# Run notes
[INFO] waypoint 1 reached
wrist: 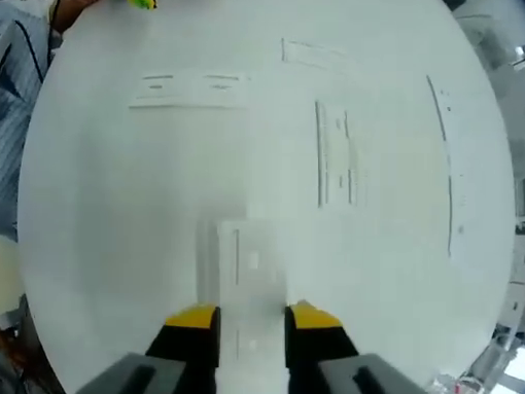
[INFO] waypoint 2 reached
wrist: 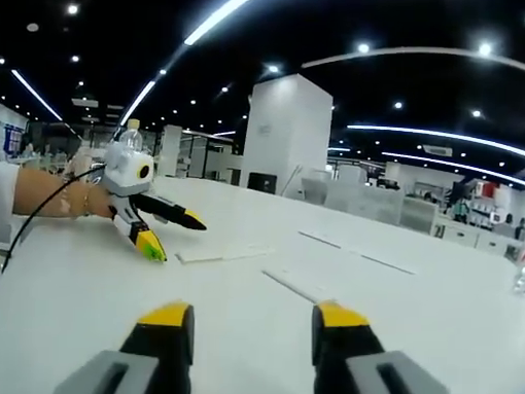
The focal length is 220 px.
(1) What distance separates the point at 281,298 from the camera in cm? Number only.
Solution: 22.5
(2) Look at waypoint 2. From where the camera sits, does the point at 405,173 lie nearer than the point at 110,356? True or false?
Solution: False
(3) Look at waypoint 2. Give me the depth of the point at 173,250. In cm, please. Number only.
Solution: 30.5
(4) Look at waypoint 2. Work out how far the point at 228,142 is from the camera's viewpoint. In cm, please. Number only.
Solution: 503.0
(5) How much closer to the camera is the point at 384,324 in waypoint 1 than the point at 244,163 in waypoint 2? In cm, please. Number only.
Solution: 328.3
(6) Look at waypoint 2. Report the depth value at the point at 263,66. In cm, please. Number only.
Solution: 309.5
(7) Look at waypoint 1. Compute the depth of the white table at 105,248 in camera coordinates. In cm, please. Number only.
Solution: 15.4
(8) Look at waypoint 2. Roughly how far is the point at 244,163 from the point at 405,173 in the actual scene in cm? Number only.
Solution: 489.6
